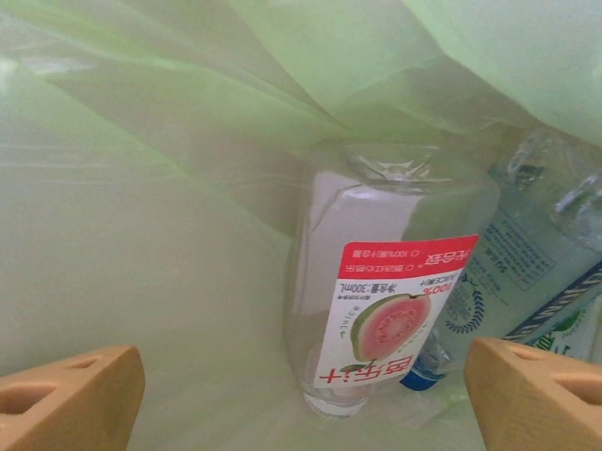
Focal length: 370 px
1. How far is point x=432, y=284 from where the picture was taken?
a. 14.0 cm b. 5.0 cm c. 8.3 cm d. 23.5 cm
a
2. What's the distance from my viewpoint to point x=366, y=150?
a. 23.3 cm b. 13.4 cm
b
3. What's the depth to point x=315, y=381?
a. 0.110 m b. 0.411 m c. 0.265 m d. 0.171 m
d
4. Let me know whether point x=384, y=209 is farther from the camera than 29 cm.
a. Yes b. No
b
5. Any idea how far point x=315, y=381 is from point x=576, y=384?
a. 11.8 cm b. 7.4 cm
a
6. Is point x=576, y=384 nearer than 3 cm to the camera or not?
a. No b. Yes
a
